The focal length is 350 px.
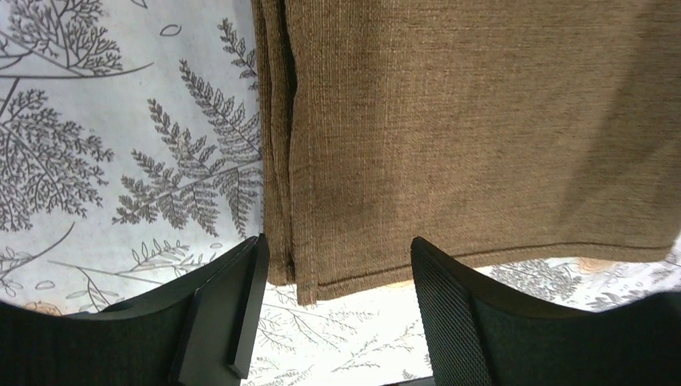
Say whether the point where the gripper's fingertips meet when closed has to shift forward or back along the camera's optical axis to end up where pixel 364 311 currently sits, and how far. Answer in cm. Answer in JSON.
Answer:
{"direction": "forward", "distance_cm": 5.2}

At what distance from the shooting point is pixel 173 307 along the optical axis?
72 mm

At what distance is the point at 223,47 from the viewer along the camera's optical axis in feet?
0.384

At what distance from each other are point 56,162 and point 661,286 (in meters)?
0.394

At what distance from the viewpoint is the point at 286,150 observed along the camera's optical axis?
0.133 meters

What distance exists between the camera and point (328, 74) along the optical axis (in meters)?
0.127

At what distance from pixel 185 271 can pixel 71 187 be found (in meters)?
0.056

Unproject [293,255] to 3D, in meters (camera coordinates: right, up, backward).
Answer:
(-0.022, -0.027, -0.157)

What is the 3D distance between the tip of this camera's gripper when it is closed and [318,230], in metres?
0.011

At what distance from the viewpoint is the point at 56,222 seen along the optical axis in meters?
0.133

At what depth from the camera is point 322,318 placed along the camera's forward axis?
0.196 meters

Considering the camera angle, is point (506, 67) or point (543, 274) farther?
point (543, 274)

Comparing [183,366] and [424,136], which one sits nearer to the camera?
[183,366]

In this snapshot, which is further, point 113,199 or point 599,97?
point 599,97

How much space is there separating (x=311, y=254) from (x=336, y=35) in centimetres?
9.1

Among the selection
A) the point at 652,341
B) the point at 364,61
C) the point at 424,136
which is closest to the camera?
the point at 652,341

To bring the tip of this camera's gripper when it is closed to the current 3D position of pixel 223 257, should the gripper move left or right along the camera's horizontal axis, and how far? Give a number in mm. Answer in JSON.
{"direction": "left", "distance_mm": 37}

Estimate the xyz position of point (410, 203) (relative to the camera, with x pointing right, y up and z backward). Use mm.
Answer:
(33, -3, -169)

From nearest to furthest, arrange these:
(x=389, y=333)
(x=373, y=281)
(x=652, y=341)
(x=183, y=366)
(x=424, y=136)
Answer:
1. (x=652, y=341)
2. (x=183, y=366)
3. (x=424, y=136)
4. (x=373, y=281)
5. (x=389, y=333)

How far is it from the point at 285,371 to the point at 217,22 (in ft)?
0.631

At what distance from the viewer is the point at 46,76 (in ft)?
0.358

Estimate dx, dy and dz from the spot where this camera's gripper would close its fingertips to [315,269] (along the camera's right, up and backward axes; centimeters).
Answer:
(-1.0, -1.5, -1.2)

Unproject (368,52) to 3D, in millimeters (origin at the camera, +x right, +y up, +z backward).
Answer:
(10, 53, -127)

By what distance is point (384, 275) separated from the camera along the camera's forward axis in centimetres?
17.8

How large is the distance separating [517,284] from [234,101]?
0.671 feet

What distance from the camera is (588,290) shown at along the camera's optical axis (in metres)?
0.248

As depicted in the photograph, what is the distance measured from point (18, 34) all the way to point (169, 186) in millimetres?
62
